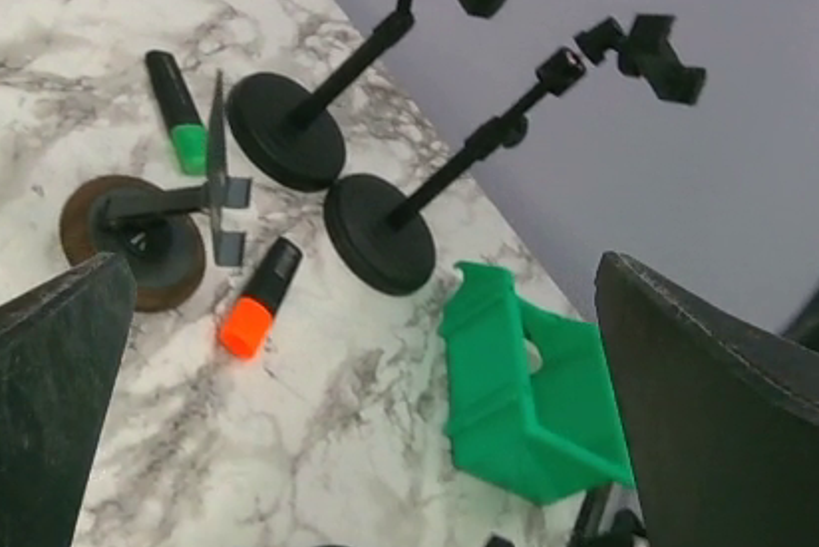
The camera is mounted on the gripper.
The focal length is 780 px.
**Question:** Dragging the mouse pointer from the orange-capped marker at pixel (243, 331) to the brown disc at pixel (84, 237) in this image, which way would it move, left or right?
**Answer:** Left

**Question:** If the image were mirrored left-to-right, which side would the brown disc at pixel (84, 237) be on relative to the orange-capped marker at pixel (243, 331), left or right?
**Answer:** Right

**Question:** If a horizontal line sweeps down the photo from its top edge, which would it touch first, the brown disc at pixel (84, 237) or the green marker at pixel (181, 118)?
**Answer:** The green marker

